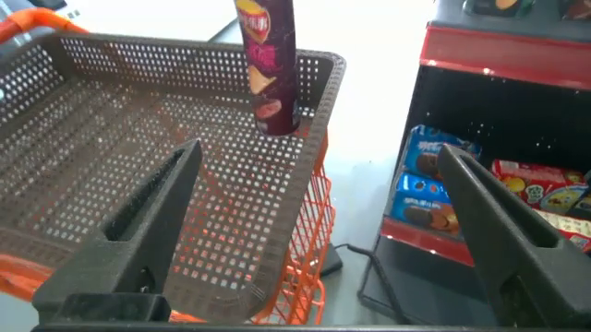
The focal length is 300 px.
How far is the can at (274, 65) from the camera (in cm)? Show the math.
Physical size ≈ 5.6 cm
Opposite edges: (247, 68), (296, 64)
Size in pixels = √((296 - 247)² + (68 - 64)²) = 49 px
Distance from the camera = focal length · physical size / size in pixels = 300 · 5.6 / 49 = 34.3 cm
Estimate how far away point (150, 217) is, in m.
0.086
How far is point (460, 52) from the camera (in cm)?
32.5
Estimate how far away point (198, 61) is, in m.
0.478
